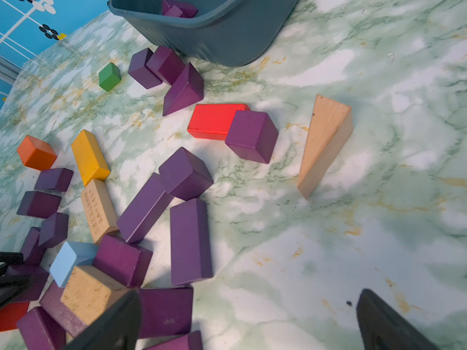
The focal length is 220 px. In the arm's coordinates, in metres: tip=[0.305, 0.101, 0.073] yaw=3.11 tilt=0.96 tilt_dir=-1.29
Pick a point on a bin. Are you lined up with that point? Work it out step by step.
Bin: pixel (233, 42)
Spot straight below the gripper: (282, 296)
Error right in the image ≈ -0.023 m
Error up in the image ≈ 0.192 m
Image right, in the arm's axes = (cos(yaw), sin(yaw)) = (cos(3.11), sin(3.11)) = (-1.000, 0.032)
Image up, in the arm's axes = (-sin(yaw), cos(yaw)) = (-0.032, -1.000)
Move = error right · image right + error up · image up = -0.023 · (-1.000, 0.032) + 0.192 · (-0.032, -1.000) = (0.017, -0.193) m
New position = tip + move = (0.305, 0.101) + (0.017, -0.193) = (0.322, -0.092) m
Distance to move = √(0.017² + (-0.193)²) = 0.194 m
Lined up (within 0.02 m)? 0.194 ≥ 0.02, so no
